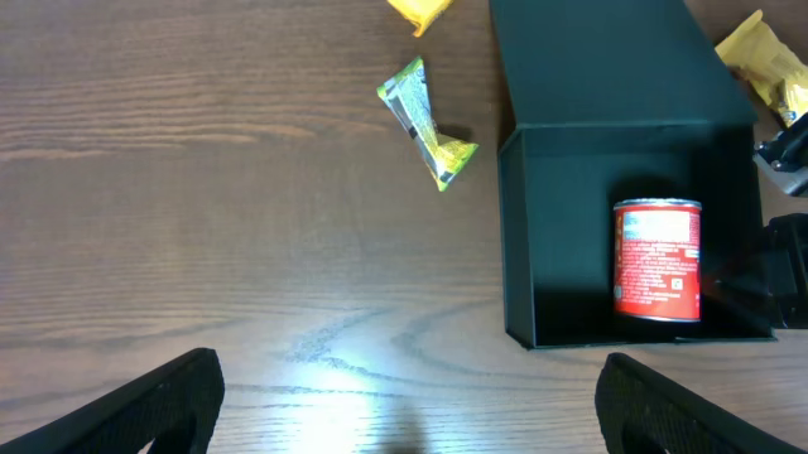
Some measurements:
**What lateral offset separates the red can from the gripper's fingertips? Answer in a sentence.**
Measured left/right from the fingertips, the red can sits 21.1 centimeters to the right.

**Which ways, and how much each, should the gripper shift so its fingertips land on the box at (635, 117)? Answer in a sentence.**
From the current fingertip position, the box is reached by moving 18.7 centimeters to the right, 0.6 centimeters up and 26.9 centimeters forward.

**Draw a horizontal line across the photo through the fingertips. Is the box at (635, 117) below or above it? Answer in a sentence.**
In the photo, the box at (635, 117) is above the fingertips.

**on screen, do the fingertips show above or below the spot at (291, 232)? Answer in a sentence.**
In the image, the fingertips are below the spot at (291, 232).

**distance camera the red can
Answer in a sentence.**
In this image, the depth of the red can is roughly 34.3 centimeters.

